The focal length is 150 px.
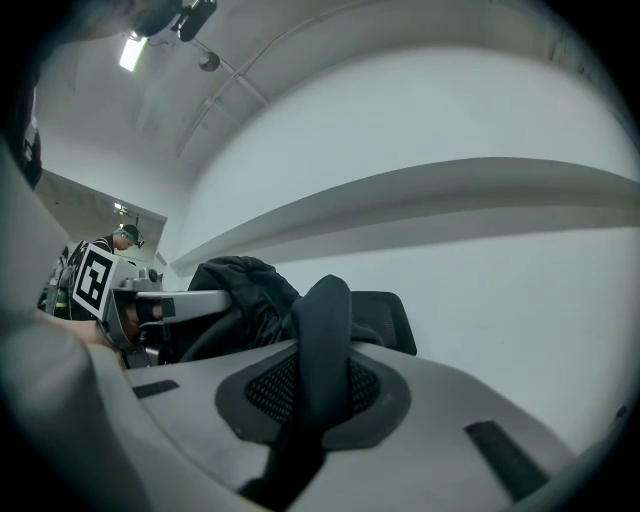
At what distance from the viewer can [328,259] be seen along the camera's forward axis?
508 mm

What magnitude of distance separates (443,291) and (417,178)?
0.293 m

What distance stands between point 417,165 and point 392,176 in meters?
0.064

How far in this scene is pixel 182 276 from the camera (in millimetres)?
1212

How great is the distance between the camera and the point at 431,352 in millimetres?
290

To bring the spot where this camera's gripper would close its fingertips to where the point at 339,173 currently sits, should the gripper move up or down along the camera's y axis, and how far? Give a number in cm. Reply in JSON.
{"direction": "up", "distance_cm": 27.6}

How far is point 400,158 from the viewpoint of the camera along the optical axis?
297 millimetres

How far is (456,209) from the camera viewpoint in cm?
34.0

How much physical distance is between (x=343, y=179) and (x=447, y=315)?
1.430 ft

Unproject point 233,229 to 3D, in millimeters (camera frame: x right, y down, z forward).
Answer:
(-373, -118, 588)

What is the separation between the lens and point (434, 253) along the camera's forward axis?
352 mm

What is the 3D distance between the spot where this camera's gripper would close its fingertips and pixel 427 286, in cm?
36.9

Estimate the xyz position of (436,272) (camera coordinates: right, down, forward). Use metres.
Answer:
(0.303, 0.040, 0.339)

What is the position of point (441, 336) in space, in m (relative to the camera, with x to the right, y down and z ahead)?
(0.299, 0.197, 0.290)

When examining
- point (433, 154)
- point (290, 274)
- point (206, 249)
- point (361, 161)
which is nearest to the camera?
point (433, 154)

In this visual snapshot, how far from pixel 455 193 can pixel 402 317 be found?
0.385 m

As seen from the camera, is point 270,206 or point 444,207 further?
point 270,206

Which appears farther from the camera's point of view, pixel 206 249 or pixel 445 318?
pixel 206 249

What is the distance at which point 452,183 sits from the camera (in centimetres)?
30.2

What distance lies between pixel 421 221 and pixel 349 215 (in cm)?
23.1

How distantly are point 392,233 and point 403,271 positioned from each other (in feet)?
0.387

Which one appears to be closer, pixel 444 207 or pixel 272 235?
pixel 444 207

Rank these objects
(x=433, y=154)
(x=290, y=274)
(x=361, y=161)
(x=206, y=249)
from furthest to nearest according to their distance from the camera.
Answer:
1. (x=206, y=249)
2. (x=290, y=274)
3. (x=361, y=161)
4. (x=433, y=154)

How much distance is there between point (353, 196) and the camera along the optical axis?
412 mm

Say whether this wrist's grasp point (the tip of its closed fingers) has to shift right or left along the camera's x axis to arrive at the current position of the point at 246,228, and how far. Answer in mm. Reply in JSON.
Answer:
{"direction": "left", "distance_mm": 307}

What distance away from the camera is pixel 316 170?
412mm

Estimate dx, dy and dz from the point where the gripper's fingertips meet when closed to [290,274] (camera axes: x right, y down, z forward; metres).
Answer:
(-0.109, 0.013, 0.461)
